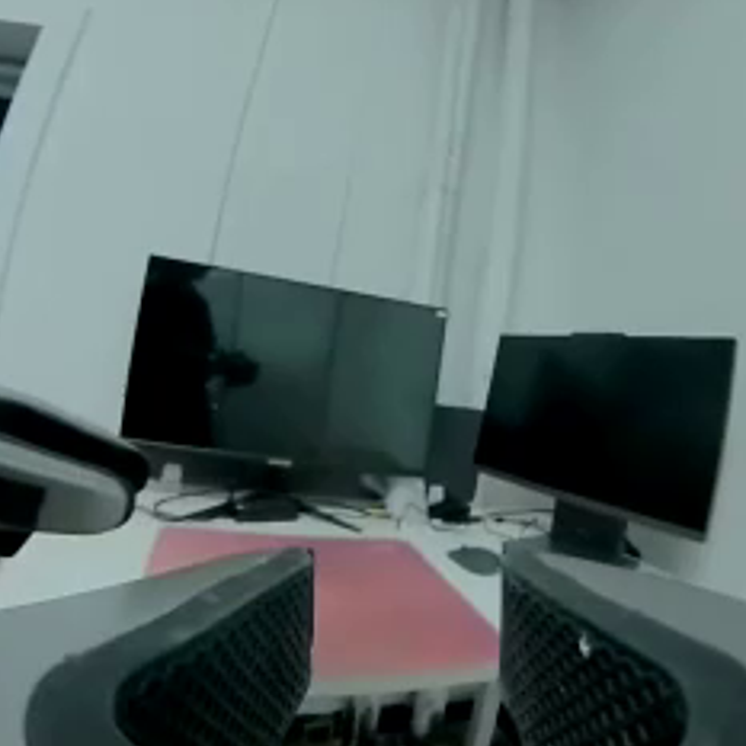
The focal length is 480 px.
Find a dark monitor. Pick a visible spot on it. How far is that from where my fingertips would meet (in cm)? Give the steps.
Where the fingertips would meet: pixel (364, 546), depth: about 10.7 cm
Dark monitor: pixel (248, 366), depth: about 90.9 cm
Ahead = object depth - fingertip depth = 90.9 - 10.7 = 80.2 cm
Right of the fingertips: about -27.5 cm
Down from the fingertips: about 4.0 cm
Straight-line distance = sqrt(ahead^2 + right^2 + down^2) = sqrt(80.2^2 + (-27.5)^2 + 4.0^2) = 84.9 cm
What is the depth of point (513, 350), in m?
1.085
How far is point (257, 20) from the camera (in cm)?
119.0
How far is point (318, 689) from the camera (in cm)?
43.8
